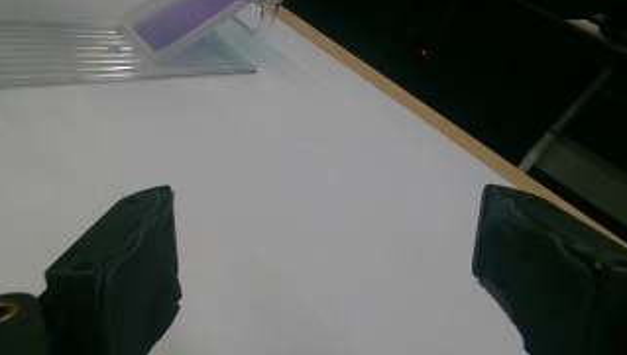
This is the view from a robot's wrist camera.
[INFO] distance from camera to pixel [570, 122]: 1464 mm
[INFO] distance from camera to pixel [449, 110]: 1729 mm
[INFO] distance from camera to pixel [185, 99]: 330 mm
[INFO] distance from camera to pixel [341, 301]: 231 mm
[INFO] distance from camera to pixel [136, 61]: 346 mm
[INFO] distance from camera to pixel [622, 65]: 975 mm
